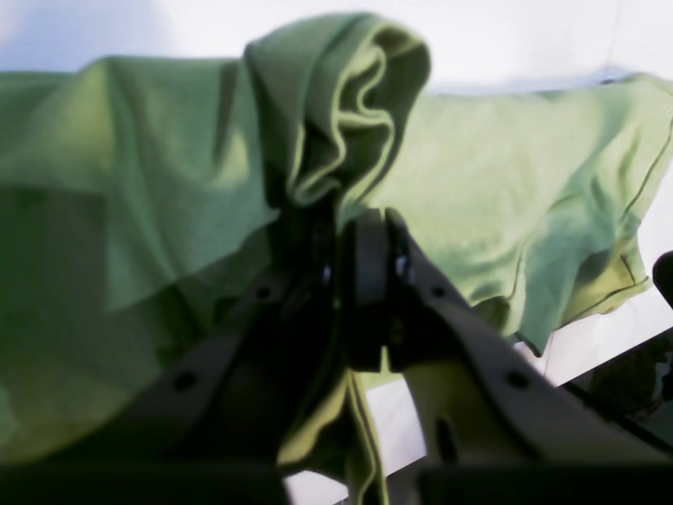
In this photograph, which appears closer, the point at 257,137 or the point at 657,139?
the point at 257,137

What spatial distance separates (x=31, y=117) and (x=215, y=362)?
92 millimetres

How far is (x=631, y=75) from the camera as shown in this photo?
234 mm

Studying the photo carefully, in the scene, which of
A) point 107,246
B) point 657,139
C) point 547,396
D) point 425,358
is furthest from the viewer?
point 657,139

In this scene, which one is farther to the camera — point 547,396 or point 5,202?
point 5,202

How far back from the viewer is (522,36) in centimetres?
19.2

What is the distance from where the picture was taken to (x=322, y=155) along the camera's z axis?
0.384 ft

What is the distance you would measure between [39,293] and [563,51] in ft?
0.868

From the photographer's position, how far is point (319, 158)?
118mm

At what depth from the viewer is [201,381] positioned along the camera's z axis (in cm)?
6.5

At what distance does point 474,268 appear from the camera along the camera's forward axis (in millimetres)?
176

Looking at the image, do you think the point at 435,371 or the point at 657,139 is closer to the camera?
the point at 435,371

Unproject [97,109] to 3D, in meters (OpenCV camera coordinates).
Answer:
(-0.067, -0.040, 0.110)

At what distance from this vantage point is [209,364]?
6.9 cm

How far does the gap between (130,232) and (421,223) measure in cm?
10.8

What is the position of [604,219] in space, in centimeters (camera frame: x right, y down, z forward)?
(18.0, -2.2, 24.5)

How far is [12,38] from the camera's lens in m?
0.117

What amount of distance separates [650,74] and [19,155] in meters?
0.333

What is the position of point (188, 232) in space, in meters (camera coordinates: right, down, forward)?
(-0.045, -0.006, 0.120)

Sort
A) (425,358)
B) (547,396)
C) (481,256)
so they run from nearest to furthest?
(547,396) < (425,358) < (481,256)

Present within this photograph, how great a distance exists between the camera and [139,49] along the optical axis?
13.0cm

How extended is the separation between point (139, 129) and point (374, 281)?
0.265 feet

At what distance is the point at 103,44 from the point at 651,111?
11.76 inches
